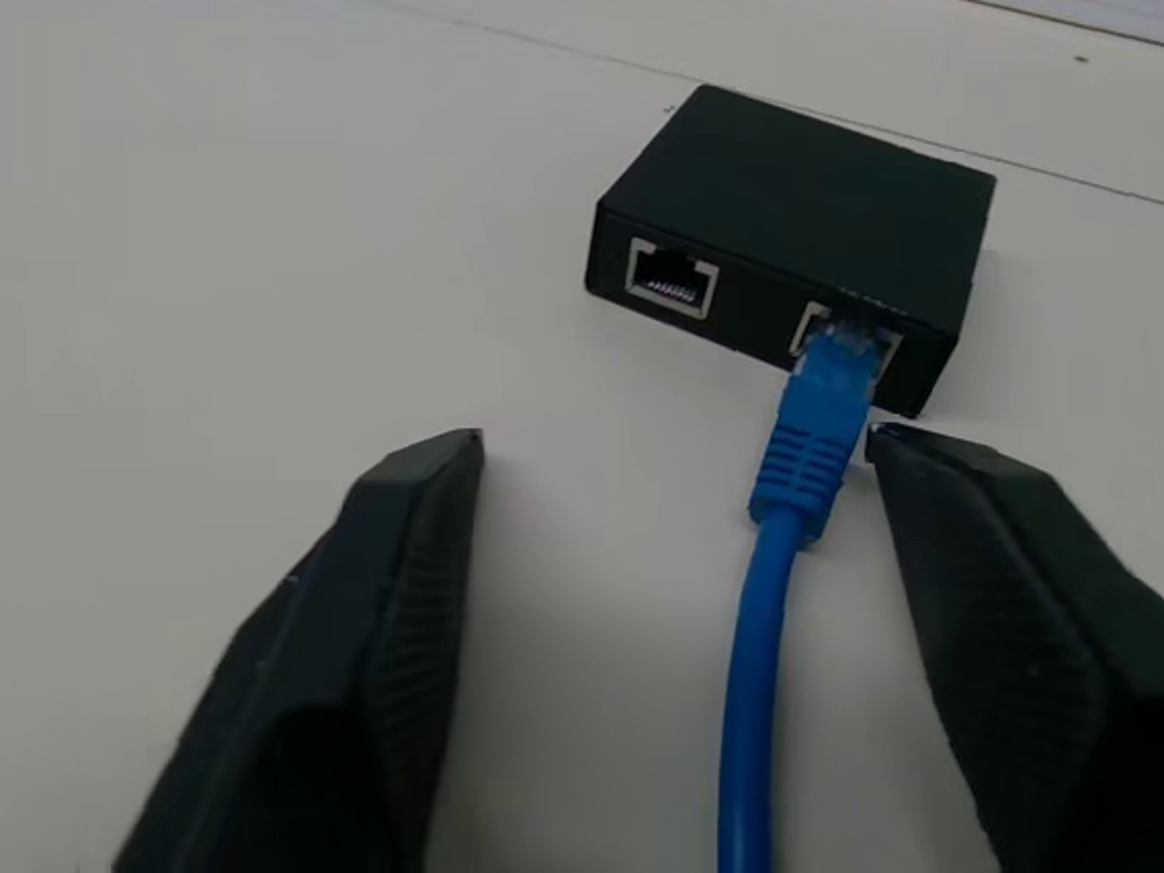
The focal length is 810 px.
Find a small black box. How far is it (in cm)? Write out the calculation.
Position in the image: (761, 222)
Edge pixels: (612, 187), (965, 301)
Apparent size = √((965 − 612)² + (301 − 187)²) = 371 px
Physical size ≈ 5.3 cm
Depth = focal length × physical size ÷ apparent size = 810 × 5.3 ÷ 371 = 11.6 cm
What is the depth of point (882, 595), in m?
0.097
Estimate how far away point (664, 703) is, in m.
0.088
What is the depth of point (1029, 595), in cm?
6.5
